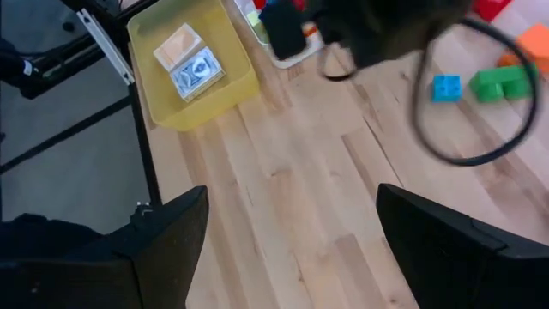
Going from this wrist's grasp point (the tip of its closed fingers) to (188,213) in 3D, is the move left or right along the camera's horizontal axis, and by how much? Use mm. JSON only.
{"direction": "left", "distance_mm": 36}

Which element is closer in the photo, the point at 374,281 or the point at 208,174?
the point at 374,281

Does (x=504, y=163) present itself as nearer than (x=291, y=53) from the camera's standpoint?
No

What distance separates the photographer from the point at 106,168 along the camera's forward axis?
1617 mm

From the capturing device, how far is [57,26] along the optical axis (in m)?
2.188

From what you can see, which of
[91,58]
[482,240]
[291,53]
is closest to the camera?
[482,240]

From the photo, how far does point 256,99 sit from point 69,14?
2.528 m

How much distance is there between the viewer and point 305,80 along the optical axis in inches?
18.52

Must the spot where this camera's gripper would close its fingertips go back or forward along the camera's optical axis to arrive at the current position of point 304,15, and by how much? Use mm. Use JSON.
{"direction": "forward", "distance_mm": 165}

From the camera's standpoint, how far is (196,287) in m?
0.423

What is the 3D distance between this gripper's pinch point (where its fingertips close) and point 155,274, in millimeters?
58

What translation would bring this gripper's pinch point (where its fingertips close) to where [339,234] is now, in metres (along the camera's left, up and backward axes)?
(-0.081, -0.096, -0.279)

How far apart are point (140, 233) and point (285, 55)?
0.260 metres

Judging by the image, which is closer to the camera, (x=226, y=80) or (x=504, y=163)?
(x=504, y=163)

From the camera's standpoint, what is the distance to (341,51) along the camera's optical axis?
1.527 ft

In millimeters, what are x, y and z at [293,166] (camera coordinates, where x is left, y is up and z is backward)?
(-32, -21, -434)

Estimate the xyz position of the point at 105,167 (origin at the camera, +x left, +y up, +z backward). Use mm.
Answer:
(983, -92, -1624)

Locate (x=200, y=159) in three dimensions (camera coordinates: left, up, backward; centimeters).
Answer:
(12.6, -1.2, -48.4)

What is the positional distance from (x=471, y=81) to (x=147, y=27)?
585mm

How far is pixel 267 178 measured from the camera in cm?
44.0

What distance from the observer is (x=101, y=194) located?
1.575 m

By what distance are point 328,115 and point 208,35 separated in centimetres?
29.8

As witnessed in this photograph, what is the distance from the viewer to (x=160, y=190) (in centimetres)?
48.9

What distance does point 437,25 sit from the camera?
0.570ft

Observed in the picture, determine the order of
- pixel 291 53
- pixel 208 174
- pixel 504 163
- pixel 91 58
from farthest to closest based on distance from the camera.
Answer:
pixel 91 58
pixel 208 174
pixel 504 163
pixel 291 53

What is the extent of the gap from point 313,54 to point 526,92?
0.298 metres

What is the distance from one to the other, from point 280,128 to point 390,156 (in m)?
0.173
